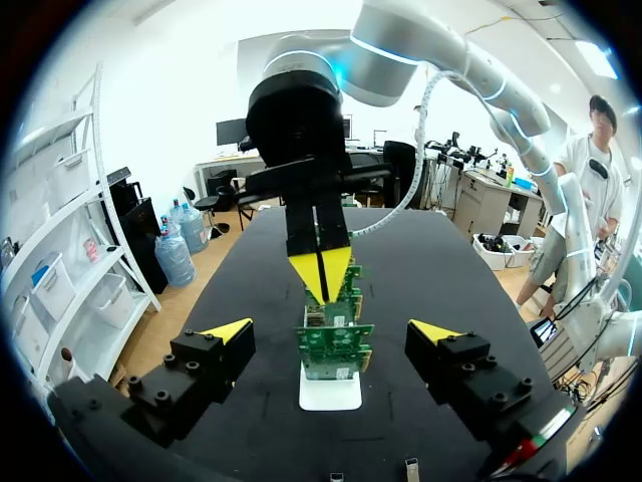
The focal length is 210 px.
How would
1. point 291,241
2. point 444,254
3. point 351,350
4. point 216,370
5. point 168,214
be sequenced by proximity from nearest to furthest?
point 216,370
point 291,241
point 351,350
point 444,254
point 168,214

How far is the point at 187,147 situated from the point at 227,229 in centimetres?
117.4

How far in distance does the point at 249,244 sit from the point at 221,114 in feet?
9.707

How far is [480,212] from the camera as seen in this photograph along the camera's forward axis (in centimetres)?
158.9

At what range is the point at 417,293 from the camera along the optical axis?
38.8cm

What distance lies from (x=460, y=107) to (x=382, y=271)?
310.2 centimetres

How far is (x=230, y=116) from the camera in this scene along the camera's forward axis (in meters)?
2.378

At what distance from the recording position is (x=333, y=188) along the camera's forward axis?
0.540 ft

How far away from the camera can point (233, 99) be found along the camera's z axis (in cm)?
224.2

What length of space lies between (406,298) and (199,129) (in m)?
2.944

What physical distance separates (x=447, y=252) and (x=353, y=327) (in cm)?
46.6

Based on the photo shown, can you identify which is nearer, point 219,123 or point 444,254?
point 444,254

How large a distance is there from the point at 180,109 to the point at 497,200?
11.480ft

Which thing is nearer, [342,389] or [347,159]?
[347,159]

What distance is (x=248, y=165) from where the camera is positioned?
2.557m

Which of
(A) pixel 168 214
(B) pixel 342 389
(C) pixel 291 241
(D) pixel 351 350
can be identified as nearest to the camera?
(C) pixel 291 241

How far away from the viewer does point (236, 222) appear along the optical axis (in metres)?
2.334

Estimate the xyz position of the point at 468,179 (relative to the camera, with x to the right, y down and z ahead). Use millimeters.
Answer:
(1400, -668, 1718)

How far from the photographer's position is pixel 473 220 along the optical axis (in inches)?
66.14

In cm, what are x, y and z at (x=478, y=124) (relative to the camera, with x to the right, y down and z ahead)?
(215.6, -175.8, 210.5)

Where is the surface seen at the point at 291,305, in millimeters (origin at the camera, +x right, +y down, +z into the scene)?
(-70, 109, 367)

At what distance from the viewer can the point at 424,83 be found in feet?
6.665

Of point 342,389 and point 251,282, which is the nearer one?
point 342,389
